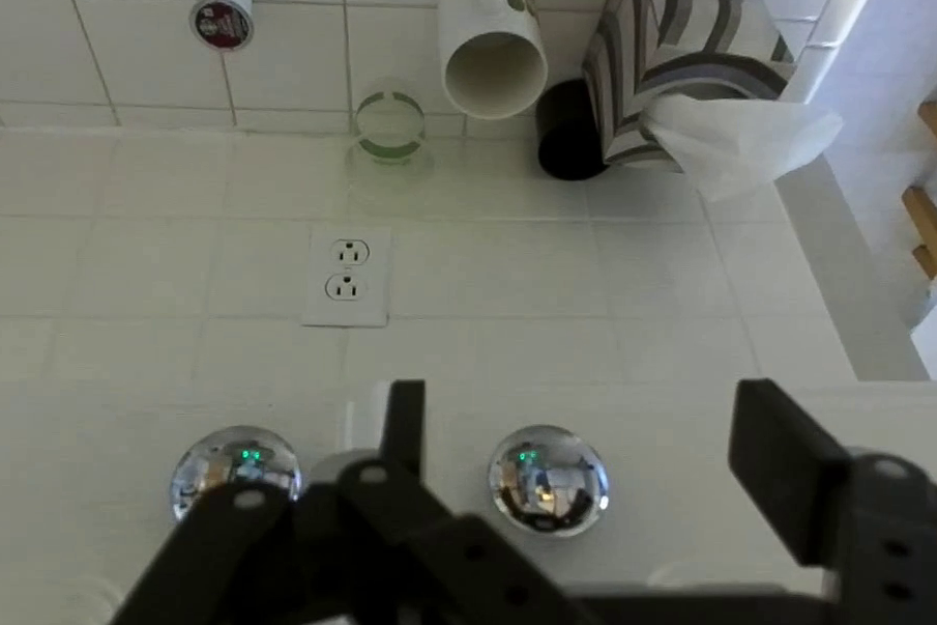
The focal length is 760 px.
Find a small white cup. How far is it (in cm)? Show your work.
Location: (224, 15)
Edge pixels: (191, 12), (252, 12)
Size in pixels = 252 - 191 = 61 px
Real size ≈ 4.7 cm
Distance from the camera = focal length · real size / size in pixels = 760 · 4.7 / 61 = 58.6 cm
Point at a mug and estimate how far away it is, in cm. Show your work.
Location: (488, 25)
Edge pixels: (437, 42), (539, 25)
Size in pixels = √((539 - 437)² + (42 - 25)²) = 103 px
Real size ≈ 7.7 cm
Distance from the camera = focal length · real size / size in pixels = 760 · 7.7 / 103 = 56.8 cm
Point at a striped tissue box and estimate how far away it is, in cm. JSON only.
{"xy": [672, 29], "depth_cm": 54.2}
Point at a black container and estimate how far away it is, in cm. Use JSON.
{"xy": [568, 135], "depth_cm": 68.0}
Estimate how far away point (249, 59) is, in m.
0.674
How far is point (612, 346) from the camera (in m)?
0.612
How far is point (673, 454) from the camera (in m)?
0.207
